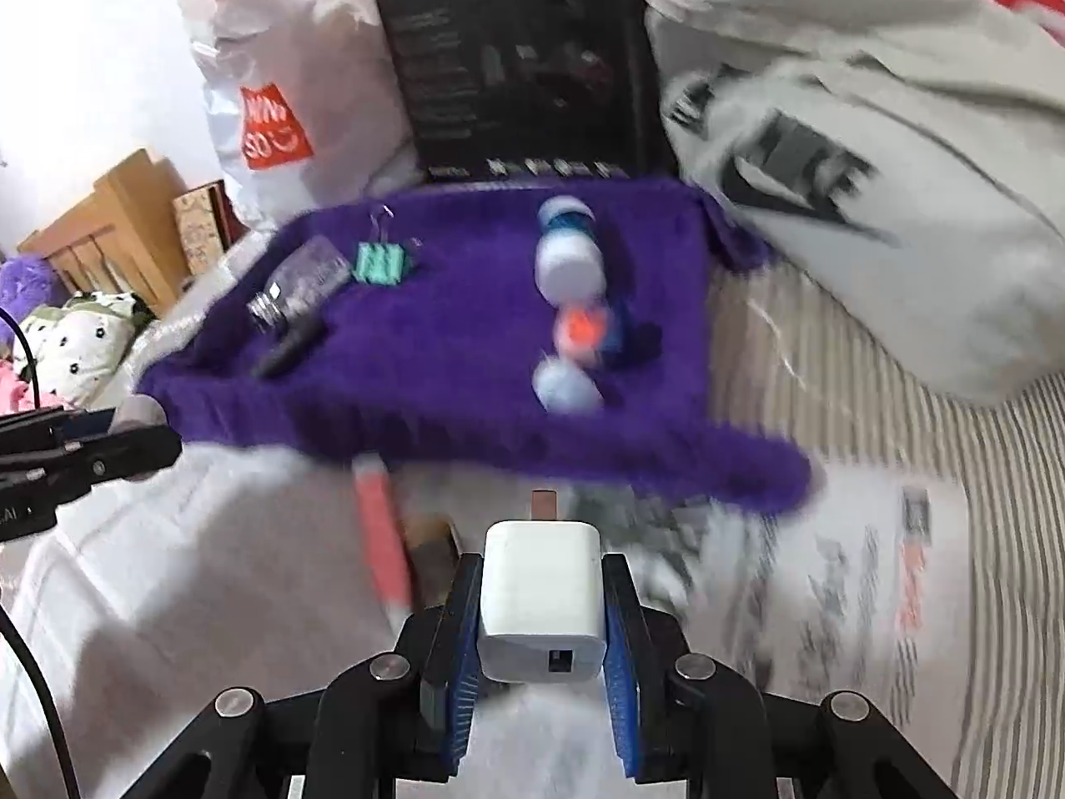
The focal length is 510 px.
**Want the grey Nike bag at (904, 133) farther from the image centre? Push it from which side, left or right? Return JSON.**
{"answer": "left"}

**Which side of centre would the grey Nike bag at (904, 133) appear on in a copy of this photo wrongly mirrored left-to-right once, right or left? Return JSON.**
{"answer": "left"}

